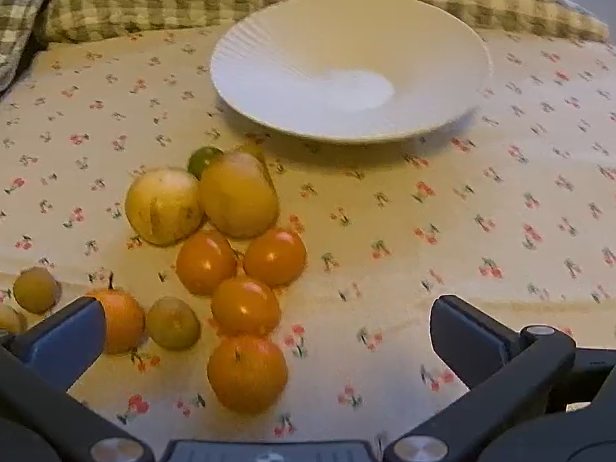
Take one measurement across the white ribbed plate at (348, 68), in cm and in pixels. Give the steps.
True span ≈ 21.1 cm
Edge pixels: (209, 67), (491, 67)
Span in pixels = 491 − 209 = 282 px
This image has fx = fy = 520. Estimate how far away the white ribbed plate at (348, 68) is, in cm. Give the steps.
Depth = focal length × true span / span in pixels = 520 × 21.1 / 282 = 38.9 cm
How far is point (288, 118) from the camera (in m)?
0.354
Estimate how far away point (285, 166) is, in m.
0.358
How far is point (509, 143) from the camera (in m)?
0.358
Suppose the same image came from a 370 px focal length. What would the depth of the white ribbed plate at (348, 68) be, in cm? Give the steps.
Depth = focal length × true span / span in pixels = 370 × 21.1 / 282 = 27.7 cm
